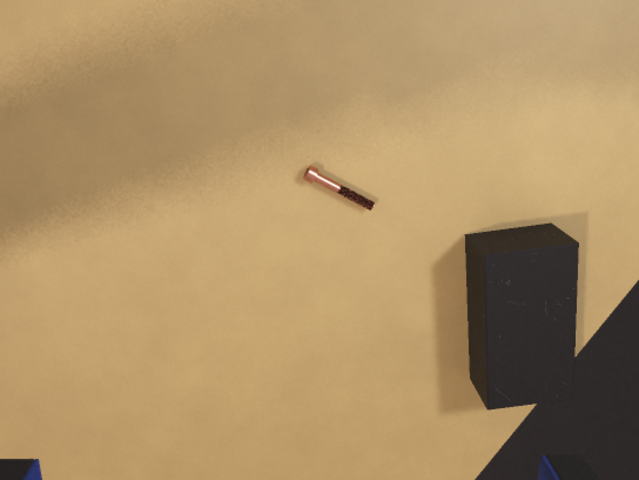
Query: What's the move from fingertips to the bolt located at (336, 187), per gripper axis, in centimeters? Count right and up and forward as positive.
Result: [2.6, 0.9, 21.6]
Query: how far is the box located at (522, 314) off the gripper centerline, left or right, in centimeters? Use signs: + is right.
Result: 13.3
Query: Going 30 cm along the direction the fingers point: short of the box located at (522, 314) still? Reply YES or NO.
Result: NO
